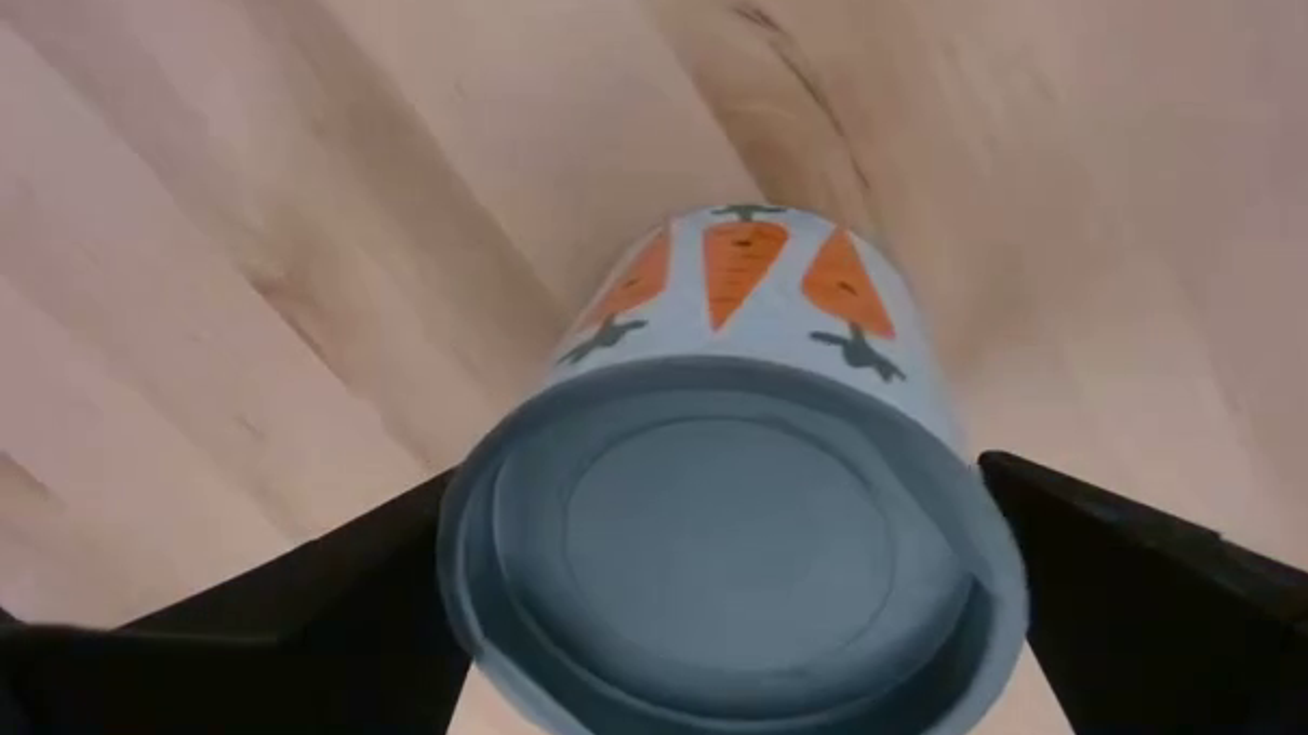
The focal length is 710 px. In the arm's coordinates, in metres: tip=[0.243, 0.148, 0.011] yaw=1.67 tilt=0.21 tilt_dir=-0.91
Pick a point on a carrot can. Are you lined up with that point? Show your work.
Carrot can: pixel (731, 569)
Spot straight below the gripper: (754, 476)
Error right in the picture ~ -0.001 m
Error up in the picture ~ 0.004 m
Picture right, in the arm's axes = (cos(yaw), sin(yaw)) = (cos(1.67), sin(1.67)) = (-0.099, 0.995)
Picture up, in the arm's axes = (-sin(yaw), cos(yaw)) = (-0.995, -0.099)
Move = error right * picture right + error up * picture up = -0.001 * (-0.099, 0.995) + 0.004 * (-0.995, -0.099) = (-0.004, -0.001) m
New position = tip + move = (0.243, 0.148) + (-0.004, -0.001) = (0.239, 0.147) m
Distance to move = sqrt((-0.004)**2 + (-0.001)**2) = 0.004 m
Lined up (within 0.02 m)? 0.004 < 0.02, so yes
